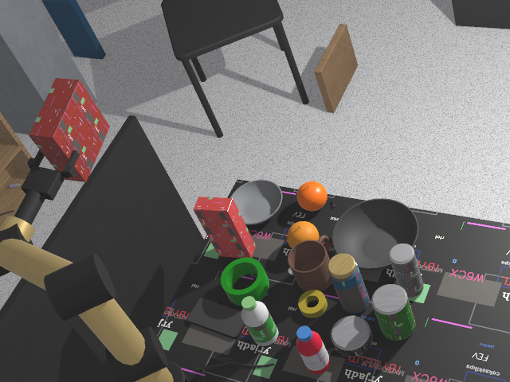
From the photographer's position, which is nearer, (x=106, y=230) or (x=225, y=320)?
(x=225, y=320)

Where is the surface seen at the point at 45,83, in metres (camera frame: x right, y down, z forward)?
(-0.883, -0.453, 3.830)

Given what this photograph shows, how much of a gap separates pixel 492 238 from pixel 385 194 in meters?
1.30

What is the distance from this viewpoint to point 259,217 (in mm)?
2236

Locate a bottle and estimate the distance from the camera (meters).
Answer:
(258, 321), 1.927 meters

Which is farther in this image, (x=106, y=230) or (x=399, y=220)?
(x=106, y=230)

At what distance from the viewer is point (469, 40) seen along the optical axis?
368.8cm

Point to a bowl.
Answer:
[374, 231]

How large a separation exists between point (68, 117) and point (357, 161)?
5.249ft

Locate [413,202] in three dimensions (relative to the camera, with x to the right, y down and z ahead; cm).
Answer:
(56.5, 4.1, 323.9)

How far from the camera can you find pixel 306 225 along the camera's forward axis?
209.4 cm

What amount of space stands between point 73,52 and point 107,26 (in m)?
0.23

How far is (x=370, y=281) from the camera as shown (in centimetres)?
202.4

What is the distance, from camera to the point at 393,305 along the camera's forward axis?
6.021 feet

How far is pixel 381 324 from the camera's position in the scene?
1881 mm

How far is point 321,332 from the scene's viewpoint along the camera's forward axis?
197.6 cm

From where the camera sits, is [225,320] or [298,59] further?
[298,59]

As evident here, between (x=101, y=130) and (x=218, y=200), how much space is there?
36.6 cm

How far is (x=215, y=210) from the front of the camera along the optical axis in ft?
6.71
